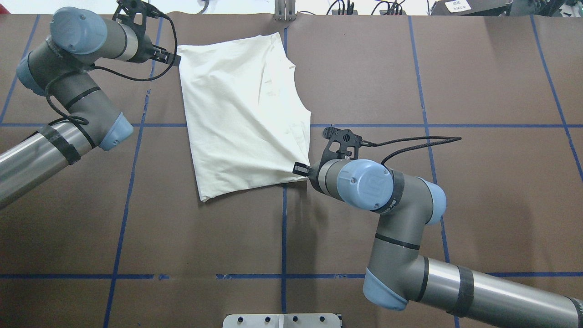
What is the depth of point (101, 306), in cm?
73.2
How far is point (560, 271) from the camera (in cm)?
77.0
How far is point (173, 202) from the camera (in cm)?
81.8
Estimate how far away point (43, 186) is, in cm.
82.5
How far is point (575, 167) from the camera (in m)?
0.86
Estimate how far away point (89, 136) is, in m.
0.60
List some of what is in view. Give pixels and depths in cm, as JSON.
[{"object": "aluminium frame post", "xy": [284, 10], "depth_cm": 99.0}]
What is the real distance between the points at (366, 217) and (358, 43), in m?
0.55
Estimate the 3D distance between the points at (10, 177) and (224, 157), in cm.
41.9
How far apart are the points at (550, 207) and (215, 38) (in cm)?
105.7
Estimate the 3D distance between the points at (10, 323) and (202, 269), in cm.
43.0
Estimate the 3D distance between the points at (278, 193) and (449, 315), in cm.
48.9
